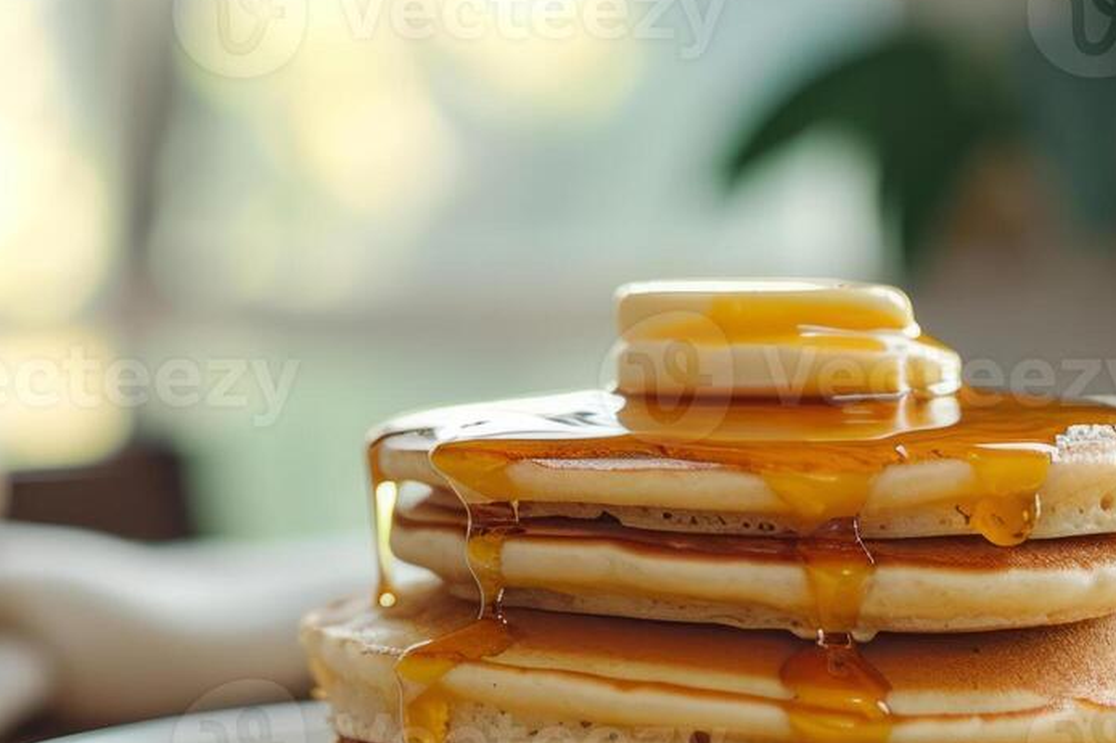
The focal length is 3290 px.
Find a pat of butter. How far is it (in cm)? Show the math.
Position in the image: (774, 341)
Opposite edges: (621, 336), (957, 356)
Apparent size = √((957 - 621)² + (356 - 336)²) = 337 px
True size ≈ 4.2 cm
Depth = focal length · true size / apparent size = 3290 · 4.2 / 337 = 41.0 cm
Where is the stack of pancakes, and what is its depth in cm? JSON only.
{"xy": [808, 658], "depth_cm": 37.0}
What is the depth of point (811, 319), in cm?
40.5
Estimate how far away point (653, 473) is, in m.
0.38
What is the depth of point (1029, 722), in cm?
36.5
